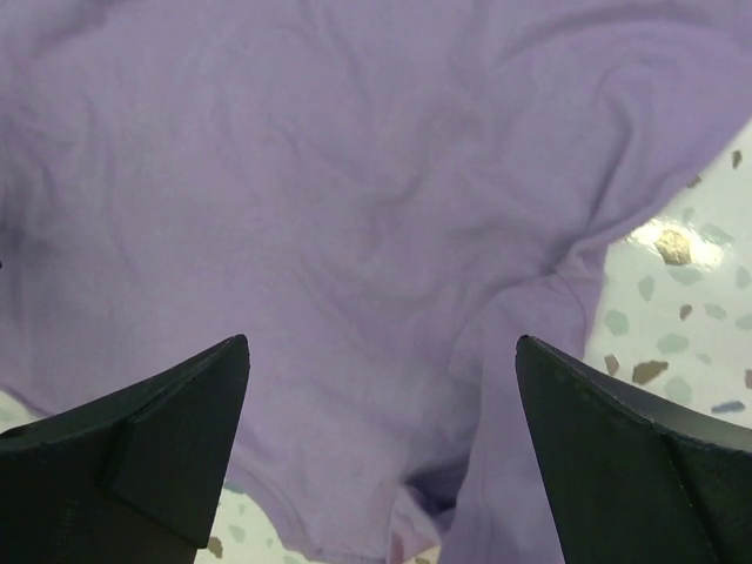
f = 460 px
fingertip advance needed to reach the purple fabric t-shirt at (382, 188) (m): 0.14
